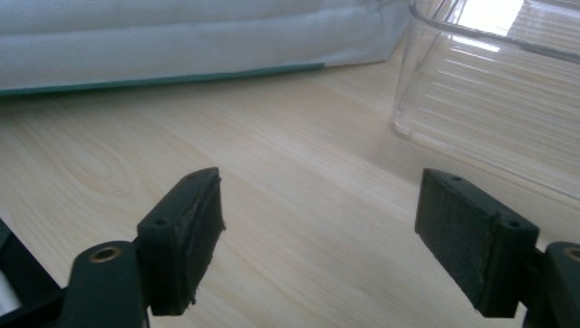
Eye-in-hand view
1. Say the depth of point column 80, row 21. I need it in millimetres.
188 millimetres.
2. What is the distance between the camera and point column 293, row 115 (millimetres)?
191 millimetres.
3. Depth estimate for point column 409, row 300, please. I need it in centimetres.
13.8 centimetres.
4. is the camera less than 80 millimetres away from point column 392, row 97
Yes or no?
No.
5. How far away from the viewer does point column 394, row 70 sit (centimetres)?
19.2 centimetres.
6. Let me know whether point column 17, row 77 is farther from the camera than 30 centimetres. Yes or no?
No.
